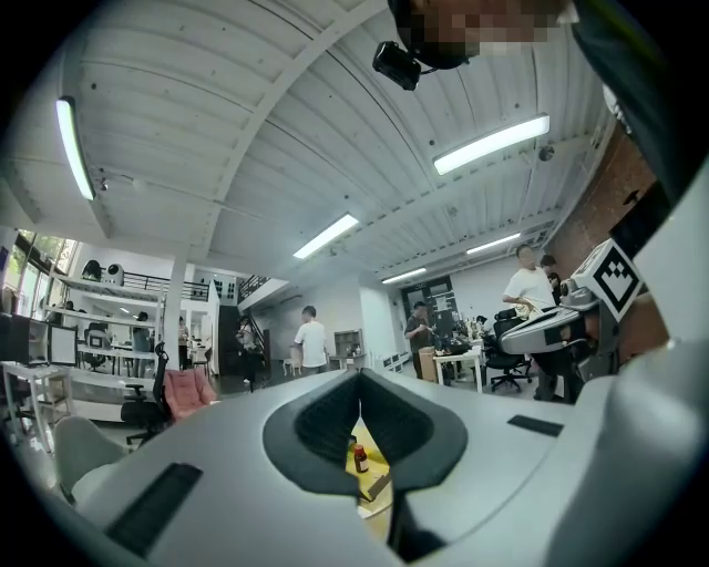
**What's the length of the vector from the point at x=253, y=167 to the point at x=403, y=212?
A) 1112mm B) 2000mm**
B

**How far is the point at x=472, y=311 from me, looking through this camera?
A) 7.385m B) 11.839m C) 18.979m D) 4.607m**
D

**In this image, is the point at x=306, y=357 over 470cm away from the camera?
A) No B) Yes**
A

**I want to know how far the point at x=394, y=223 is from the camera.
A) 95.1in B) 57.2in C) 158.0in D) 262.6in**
A

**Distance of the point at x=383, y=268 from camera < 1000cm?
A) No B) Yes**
B

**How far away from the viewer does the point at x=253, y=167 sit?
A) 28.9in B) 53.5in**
B

